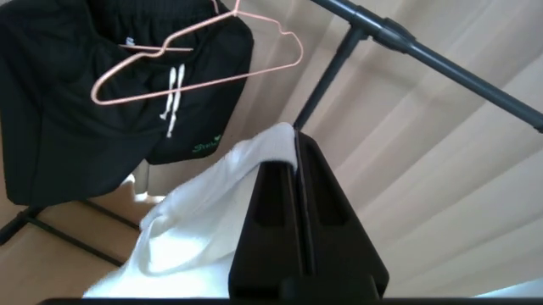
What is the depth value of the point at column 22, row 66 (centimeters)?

43.9 centimeters

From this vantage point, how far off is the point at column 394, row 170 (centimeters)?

82.2 centimeters

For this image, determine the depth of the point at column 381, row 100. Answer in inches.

27.7 inches

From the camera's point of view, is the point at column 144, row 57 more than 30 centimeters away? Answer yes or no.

Yes

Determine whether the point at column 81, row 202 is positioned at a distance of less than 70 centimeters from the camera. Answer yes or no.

No

